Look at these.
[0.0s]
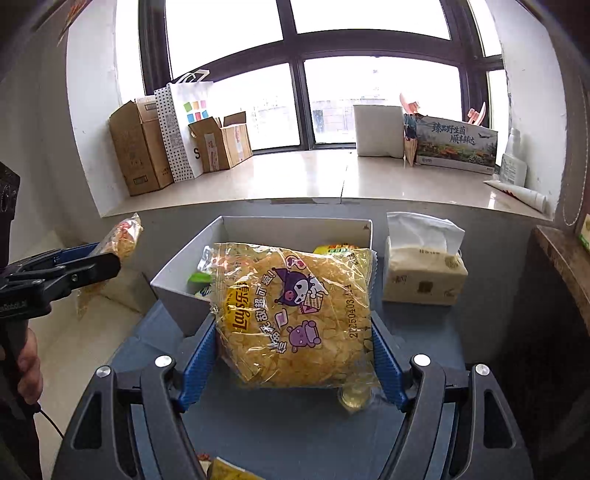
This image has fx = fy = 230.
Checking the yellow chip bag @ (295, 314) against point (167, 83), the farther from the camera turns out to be point (167, 83).
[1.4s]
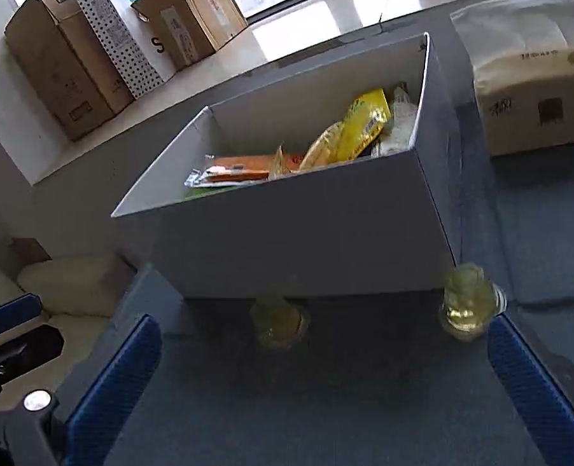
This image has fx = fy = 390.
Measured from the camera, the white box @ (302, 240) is 274 mm away.
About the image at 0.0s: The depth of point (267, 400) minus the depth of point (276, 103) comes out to -573 mm.
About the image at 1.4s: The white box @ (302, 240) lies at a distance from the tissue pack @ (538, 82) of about 237 mm.
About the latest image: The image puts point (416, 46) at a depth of 331 mm.
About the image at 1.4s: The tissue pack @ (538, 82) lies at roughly 260 mm from the camera.
